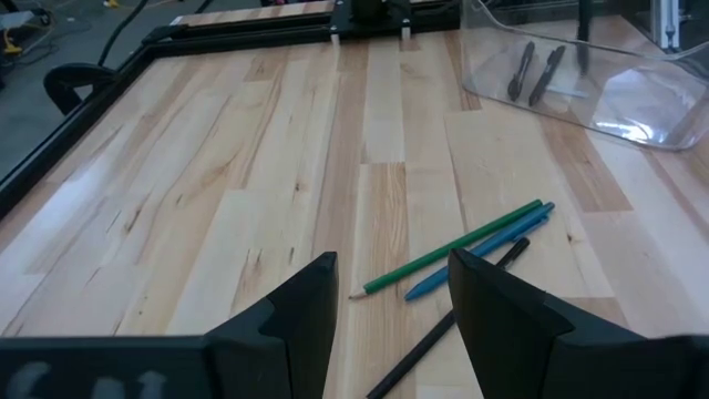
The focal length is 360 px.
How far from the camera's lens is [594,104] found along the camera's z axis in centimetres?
33.5

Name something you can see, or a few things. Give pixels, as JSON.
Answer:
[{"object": "green pencil", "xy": [444, 249]}]

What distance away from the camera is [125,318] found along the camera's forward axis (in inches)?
10.51

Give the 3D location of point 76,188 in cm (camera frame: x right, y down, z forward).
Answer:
(-30.1, -1.5, 38.0)

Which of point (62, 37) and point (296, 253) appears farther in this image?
point (62, 37)

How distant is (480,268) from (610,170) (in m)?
0.302

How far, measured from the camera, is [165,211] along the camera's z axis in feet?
1.120

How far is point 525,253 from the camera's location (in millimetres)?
268

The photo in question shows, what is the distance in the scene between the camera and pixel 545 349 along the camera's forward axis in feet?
0.194

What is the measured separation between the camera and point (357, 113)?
1.372 feet

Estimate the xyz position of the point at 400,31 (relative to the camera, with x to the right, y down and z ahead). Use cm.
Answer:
(6.4, -26.1, 54.3)

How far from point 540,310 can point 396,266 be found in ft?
0.683

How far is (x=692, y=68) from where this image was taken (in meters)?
0.277

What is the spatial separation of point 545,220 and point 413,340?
0.145m

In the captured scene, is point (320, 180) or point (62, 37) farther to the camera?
point (62, 37)

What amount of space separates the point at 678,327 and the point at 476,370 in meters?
0.219

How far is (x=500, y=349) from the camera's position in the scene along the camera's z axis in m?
0.074

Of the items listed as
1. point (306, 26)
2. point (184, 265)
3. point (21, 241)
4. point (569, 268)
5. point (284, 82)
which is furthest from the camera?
point (306, 26)
